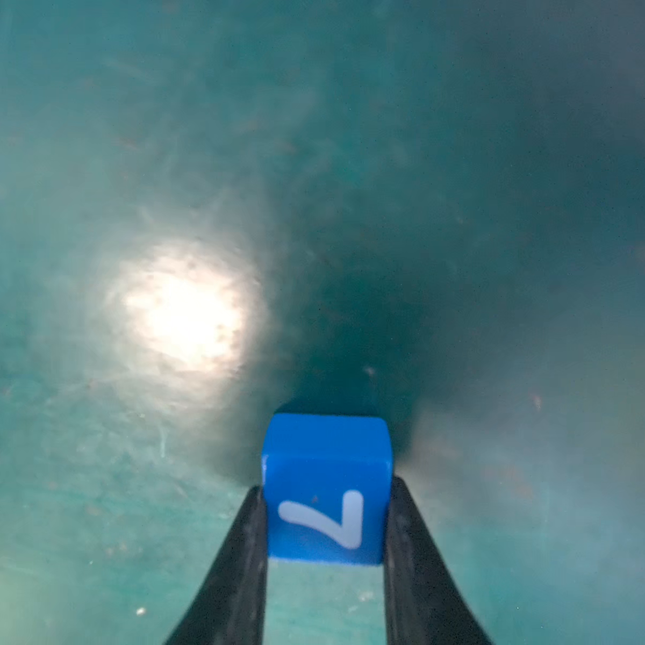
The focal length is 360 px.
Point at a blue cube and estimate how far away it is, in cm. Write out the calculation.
Pixel: (328, 462)
Edges: (262, 486), (390, 491)
Span in the image = √((390 - 262)² + (491 - 486)²) = 128 px
Actual span ≈ 3.0 cm
Depth = focal length × actual span / span in the image = 360 × 3.0 / 128 = 8.4 cm
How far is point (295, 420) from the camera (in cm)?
9.3
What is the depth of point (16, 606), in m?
0.120
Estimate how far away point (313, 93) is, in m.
0.074
